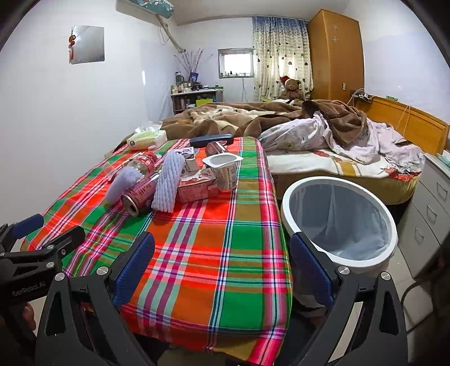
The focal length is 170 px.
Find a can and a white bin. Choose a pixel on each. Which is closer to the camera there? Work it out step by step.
Can: at (141, 194), depth ≈ 26.8 cm
White bin: at (339, 220), depth ≈ 33.4 cm
Depths: 26.8 < 33.4
Closer to the camera: can
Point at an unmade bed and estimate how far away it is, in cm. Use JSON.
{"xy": [323, 141], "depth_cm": 79.6}
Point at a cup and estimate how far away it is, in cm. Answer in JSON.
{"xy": [225, 169], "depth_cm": 30.5}
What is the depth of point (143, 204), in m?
0.268
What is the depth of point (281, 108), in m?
1.425
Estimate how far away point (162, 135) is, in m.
0.601
